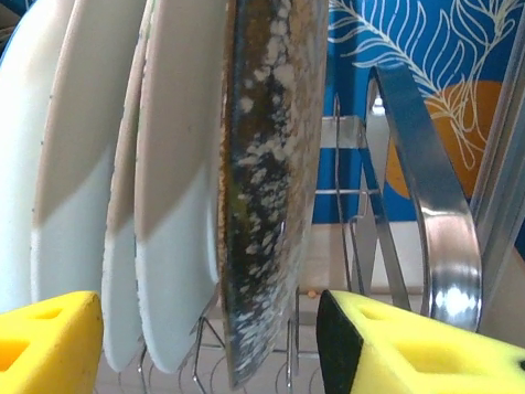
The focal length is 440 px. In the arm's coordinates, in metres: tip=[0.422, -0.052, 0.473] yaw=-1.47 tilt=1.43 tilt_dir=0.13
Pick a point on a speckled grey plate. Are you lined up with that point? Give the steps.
Speckled grey plate: at (278, 114)
Where the gripper would land, going straight down: (217, 340)
Offset right in the picture: about 0.019 m
Offset up in the picture: about 0.021 m
Picture right, in the arm's axes = (cos(yaw), sin(yaw)) = (cos(-1.47), sin(-1.47)) = (0.101, -0.995)
Picture up, in the arm's axes = (-sin(yaw), cos(yaw)) = (0.995, 0.101)
Move = offset right * picture right + offset up * picture up = 0.019 * (0.101, -0.995) + 0.021 * (0.995, 0.101) = (0.023, -0.017) m
Goal = tip + move = (0.422, -0.052) + (0.023, -0.017) = (0.445, -0.069) m
Length of the move = sqrt(0.023^2 + (-0.017)^2) = 0.029 m
Lined up (within 0.02 m)? 0.029 >= 0.02, so no
